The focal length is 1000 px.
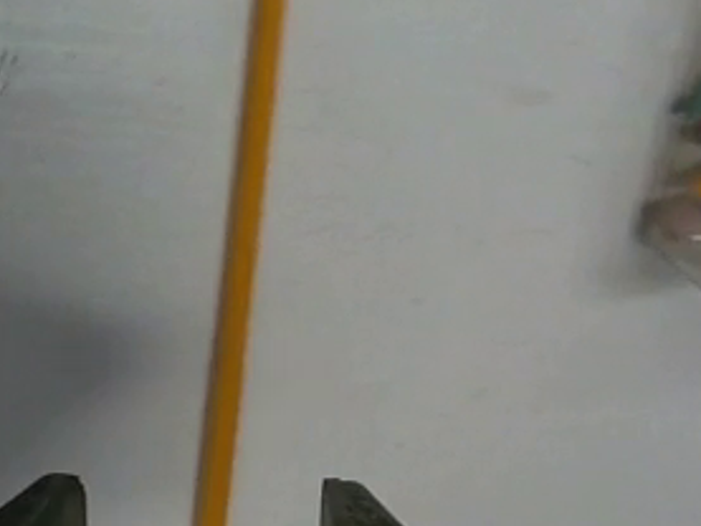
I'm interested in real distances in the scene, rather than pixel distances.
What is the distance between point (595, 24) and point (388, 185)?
0.050 meters

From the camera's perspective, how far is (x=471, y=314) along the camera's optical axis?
0.761 ft

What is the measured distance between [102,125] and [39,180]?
1.4cm

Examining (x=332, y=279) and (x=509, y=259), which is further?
(x=509, y=259)

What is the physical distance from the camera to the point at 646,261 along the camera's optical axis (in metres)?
0.253

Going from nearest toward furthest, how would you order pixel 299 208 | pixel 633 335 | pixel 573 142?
1. pixel 299 208
2. pixel 573 142
3. pixel 633 335

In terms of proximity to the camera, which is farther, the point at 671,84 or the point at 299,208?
the point at 671,84

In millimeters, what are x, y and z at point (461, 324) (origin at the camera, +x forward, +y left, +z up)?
(232, -25, -15)

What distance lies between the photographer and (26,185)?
0.527 feet

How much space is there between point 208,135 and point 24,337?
0.162ft

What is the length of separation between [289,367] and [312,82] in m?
0.064

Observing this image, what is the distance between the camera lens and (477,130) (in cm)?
20.3

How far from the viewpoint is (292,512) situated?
24.0cm

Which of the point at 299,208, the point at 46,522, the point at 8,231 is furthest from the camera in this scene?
the point at 299,208

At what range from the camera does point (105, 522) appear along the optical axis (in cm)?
21.0

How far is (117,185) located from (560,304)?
120 millimetres

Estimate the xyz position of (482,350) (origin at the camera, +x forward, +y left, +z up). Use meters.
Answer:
(0.241, -0.031, -0.021)

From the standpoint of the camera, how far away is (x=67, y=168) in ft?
0.534

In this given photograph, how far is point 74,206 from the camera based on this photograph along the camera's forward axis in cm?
16.7

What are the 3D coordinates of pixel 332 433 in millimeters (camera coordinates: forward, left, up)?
(231, 4, -40)

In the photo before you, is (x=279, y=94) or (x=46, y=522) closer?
(x=46, y=522)

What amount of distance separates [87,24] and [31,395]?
7.1 centimetres

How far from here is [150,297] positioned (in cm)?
18.5
